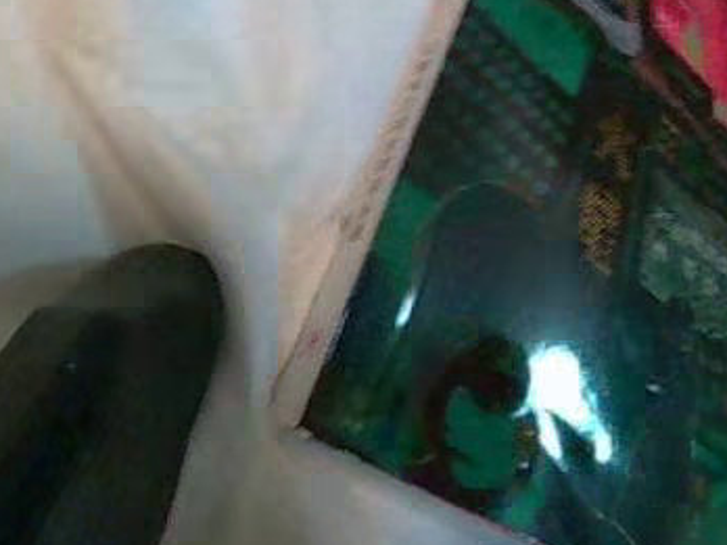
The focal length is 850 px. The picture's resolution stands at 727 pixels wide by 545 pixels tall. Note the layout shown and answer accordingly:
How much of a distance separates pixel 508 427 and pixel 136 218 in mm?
55

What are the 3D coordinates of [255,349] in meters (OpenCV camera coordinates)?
(-0.012, 0.009, 0.102)

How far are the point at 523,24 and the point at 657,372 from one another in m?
0.058

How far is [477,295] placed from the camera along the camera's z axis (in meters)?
0.114

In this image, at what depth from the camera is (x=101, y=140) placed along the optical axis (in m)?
0.096

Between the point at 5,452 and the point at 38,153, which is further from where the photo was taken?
the point at 38,153

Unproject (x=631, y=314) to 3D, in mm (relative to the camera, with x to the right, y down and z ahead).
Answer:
(42, 6, 129)

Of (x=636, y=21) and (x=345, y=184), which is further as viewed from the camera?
(x=636, y=21)

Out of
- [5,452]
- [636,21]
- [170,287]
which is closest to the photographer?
[5,452]

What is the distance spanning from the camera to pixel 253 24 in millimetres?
107

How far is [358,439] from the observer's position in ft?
0.338

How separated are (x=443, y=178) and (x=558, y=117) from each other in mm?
25

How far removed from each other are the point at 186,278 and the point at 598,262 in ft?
0.212

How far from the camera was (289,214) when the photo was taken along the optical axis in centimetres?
10.6

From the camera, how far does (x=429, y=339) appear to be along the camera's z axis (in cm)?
10.9

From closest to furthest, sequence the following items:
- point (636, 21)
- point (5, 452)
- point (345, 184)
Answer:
point (5, 452) → point (345, 184) → point (636, 21)

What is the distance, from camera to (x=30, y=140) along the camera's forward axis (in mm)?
92

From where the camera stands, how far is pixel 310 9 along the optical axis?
0.112m

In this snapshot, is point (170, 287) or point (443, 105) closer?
point (170, 287)

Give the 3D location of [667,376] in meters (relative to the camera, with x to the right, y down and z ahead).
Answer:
(0.047, 0.016, 0.130)

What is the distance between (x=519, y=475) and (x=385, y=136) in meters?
0.049

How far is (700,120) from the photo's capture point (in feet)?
0.477
